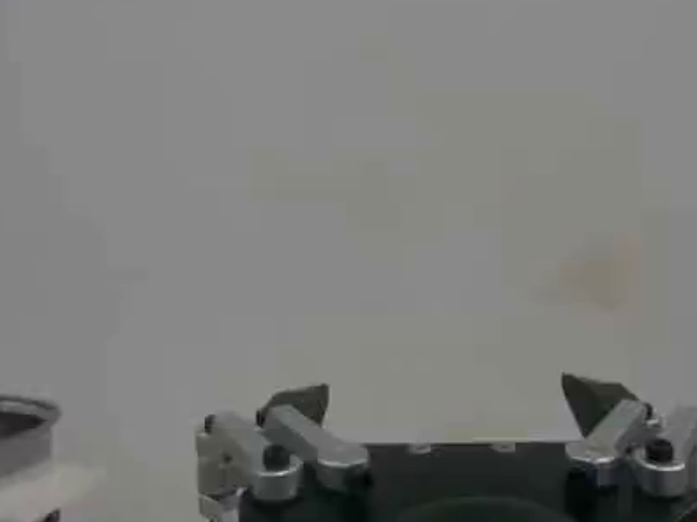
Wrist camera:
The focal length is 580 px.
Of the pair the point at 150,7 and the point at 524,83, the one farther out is the point at 150,7.
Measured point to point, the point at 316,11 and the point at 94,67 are 0.264m apart.
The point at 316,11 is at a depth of 0.631m.
